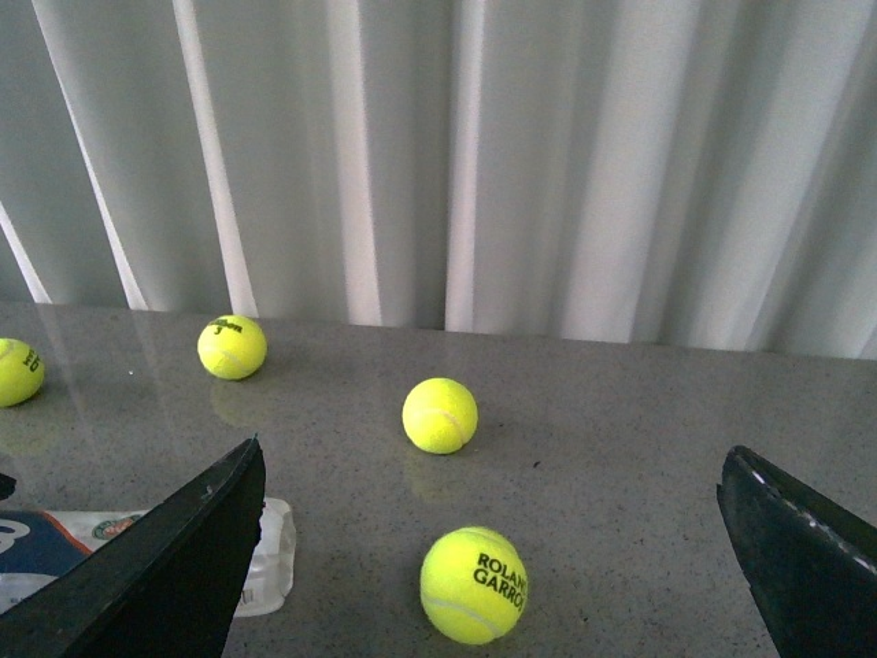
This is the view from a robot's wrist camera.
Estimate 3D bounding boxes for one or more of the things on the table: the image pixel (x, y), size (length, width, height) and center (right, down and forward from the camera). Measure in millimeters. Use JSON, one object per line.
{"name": "yellow tennis ball", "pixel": [474, 581], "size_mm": [62, 49, 72], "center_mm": [21, 168, 332]}

